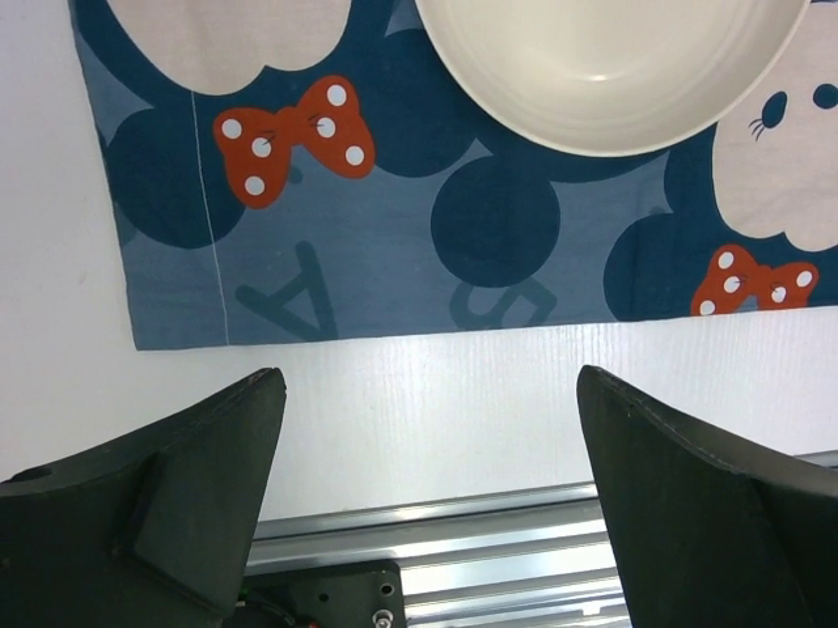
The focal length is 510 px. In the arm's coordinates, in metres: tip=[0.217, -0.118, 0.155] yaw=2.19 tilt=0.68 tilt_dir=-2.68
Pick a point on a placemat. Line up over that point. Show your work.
Placemat: at (312, 189)
Where the gripper would land: (401, 298)
Offset right in the image ≈ -0.045 m
Offset up in the image ≈ 0.061 m
Image right, in the arm's axes = (cos(yaw), sin(yaw)) = (cos(2.19), sin(2.19)) = (-0.580, 0.814)
Image up, in the arm's axes = (-sin(yaw), cos(yaw)) = (-0.814, -0.580)
Move = offset right · image right + offset up · image up = -0.045 · (-0.580, 0.814) + 0.061 · (-0.814, -0.580) = (-0.024, -0.072) m
Goal = tip + move = (0.217, -0.118) + (-0.024, -0.072) = (0.193, -0.190) m
Distance to move = √((-0.024)² + (-0.072)²) = 0.076 m
Lined up already (within 0.02 m)? 0.076 ≥ 0.02, so no
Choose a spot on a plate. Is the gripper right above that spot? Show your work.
Plate: at (589, 77)
Where the gripper would land: (401, 298)
Offset right in the image ≈ 0.101 m
Offset up in the image ≈ 0.116 m
Image right, in the arm's axes = (cos(yaw), sin(yaw)) = (cos(2.19), sin(2.19)) = (-0.580, 0.814)
Image up, in the arm's axes = (-sin(yaw), cos(yaw)) = (-0.814, -0.580)
Move = offset right · image right + offset up · image up = 0.101 · (-0.580, 0.814) + 0.116 · (-0.814, -0.580) = (-0.153, 0.015) m
Goal = tip + move = (0.217, -0.118) + (-0.153, 0.015) = (0.064, -0.103) m
Distance to move = √((-0.153)² + 0.015²) = 0.154 m
Lined up (within 0.02 m)? 0.154 ≥ 0.02, so no
